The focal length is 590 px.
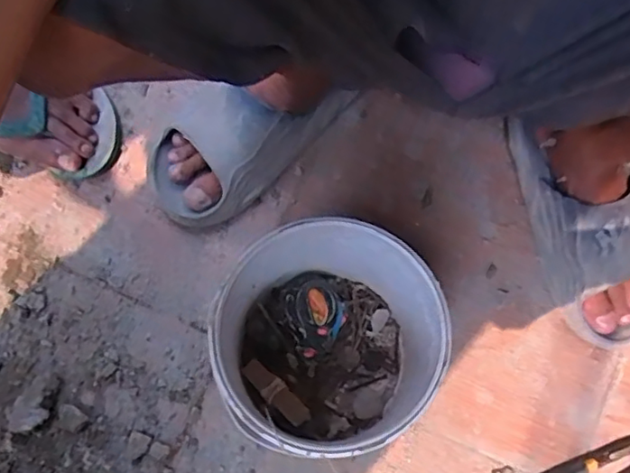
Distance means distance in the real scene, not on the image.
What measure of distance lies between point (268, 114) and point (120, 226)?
21.4 cm

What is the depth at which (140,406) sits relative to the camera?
618 mm

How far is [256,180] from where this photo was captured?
0.654 m

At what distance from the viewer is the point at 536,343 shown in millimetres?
632

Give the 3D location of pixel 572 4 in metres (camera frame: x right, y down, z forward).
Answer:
(0.147, -0.130, 0.347)

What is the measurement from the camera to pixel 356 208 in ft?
2.219

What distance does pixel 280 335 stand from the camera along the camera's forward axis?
582mm

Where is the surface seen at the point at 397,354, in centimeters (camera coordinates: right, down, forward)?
(8.9, 12.8, 62.6)

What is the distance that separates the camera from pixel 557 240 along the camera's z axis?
621mm

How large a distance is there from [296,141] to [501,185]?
0.239 meters

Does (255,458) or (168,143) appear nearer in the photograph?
(255,458)

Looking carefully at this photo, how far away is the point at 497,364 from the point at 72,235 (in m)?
0.491

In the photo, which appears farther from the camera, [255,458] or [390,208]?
[390,208]

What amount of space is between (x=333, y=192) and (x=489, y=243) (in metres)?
0.186

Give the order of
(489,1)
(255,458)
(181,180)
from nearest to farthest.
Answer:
(489,1) < (255,458) < (181,180)

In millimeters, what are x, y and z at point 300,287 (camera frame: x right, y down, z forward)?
(-14, 53, 587)

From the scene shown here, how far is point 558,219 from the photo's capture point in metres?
0.615

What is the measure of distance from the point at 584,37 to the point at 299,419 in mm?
399

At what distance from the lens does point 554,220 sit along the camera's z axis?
619 mm

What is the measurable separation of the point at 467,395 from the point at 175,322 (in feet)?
1.071

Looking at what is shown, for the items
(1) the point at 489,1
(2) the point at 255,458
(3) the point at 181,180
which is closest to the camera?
(1) the point at 489,1

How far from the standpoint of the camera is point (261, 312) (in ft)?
1.926
